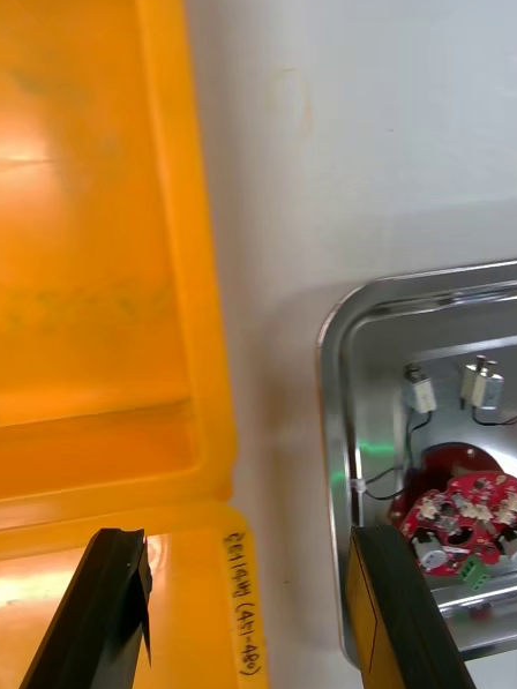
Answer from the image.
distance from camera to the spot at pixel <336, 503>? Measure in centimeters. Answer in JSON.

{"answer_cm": 25.4}

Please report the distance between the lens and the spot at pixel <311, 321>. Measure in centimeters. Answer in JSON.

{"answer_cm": 25.6}

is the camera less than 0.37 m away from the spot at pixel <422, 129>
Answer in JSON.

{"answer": true}

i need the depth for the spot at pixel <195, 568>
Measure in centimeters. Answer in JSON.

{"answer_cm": 28.9}

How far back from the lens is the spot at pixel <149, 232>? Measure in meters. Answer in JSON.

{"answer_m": 0.229}

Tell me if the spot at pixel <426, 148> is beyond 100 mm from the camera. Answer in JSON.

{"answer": true}

